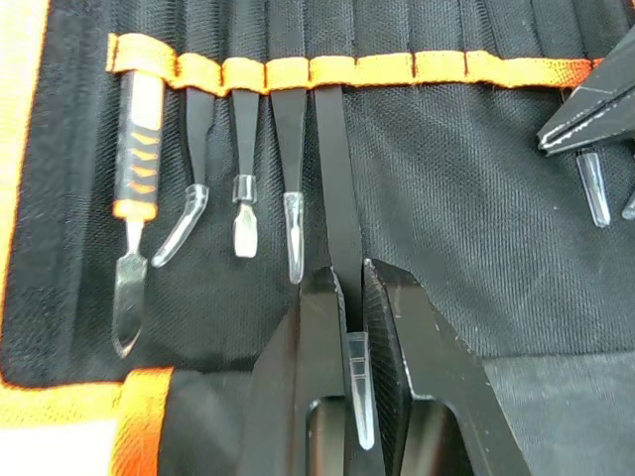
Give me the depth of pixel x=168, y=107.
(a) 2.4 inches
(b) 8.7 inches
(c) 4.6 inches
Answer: (c) 4.6 inches
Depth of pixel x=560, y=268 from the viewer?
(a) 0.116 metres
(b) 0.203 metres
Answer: (a) 0.116 metres
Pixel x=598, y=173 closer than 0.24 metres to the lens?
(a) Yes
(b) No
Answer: (a) Yes
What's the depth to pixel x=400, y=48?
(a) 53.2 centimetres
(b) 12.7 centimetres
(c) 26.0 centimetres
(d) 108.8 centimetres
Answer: (b) 12.7 centimetres
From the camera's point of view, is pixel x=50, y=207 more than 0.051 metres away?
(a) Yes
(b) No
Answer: (a) Yes
